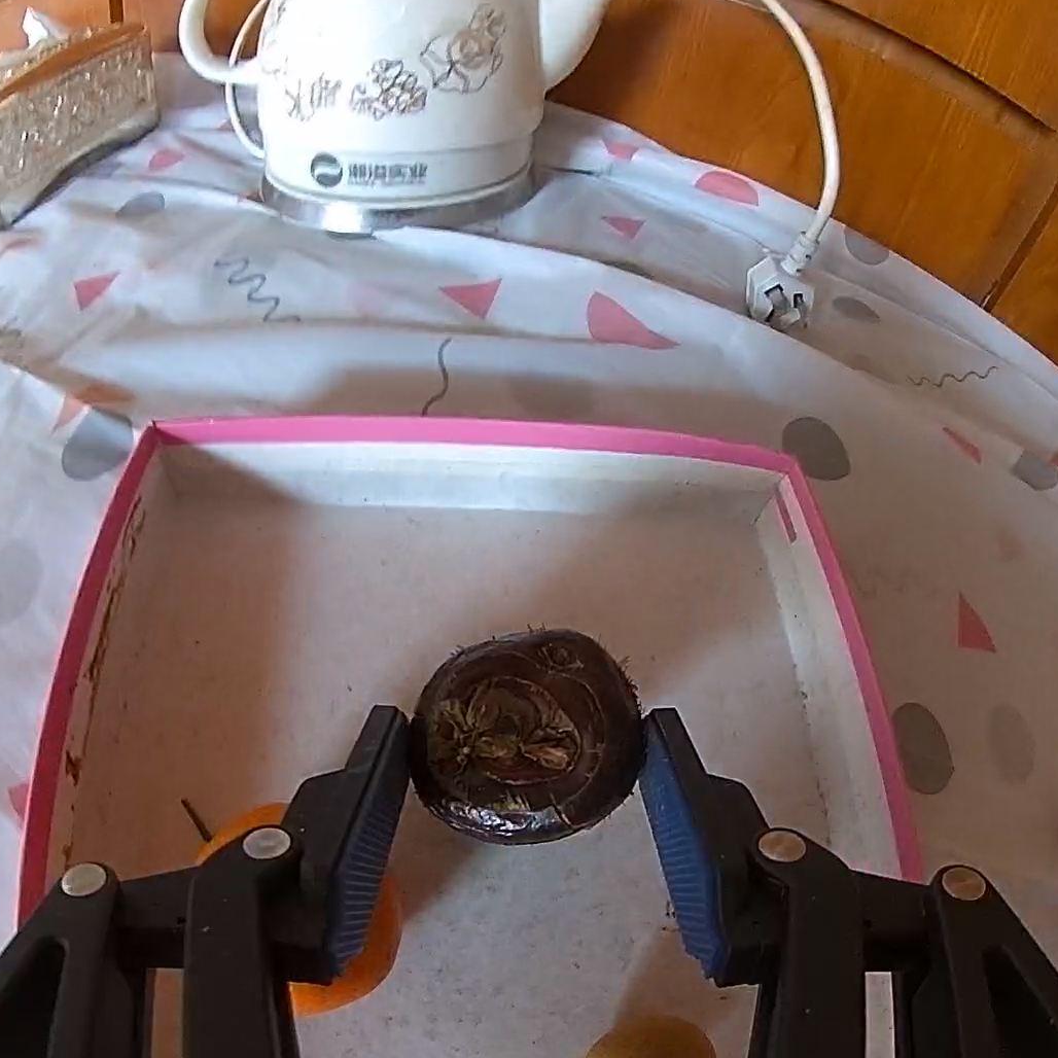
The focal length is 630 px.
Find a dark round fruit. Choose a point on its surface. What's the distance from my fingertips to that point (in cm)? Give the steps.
Where the fingertips would meet: at (520, 721), depth ≈ 13.1 cm
Dark round fruit: at (524, 747), depth ≈ 9.8 cm
Forward = object depth - fingertip depth = 9.8 - 13.1 = -3.3 cm
Right of the fingertips ≈ 0.1 cm
Down from the fingertips ≈ -0.4 cm
Straight-line distance = sqrt(forward^2 + right^2 + down^2) = sqrt((-3.3)^2 + 0.1^2 + (-0.4)^2) = 3.3 cm
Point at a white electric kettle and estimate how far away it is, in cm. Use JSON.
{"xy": [415, 45], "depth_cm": 19.6}
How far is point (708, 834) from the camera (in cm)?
7.8
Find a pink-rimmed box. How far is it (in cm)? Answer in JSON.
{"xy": [278, 575], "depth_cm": 15.8}
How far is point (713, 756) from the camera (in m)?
0.149
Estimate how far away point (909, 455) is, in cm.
22.6
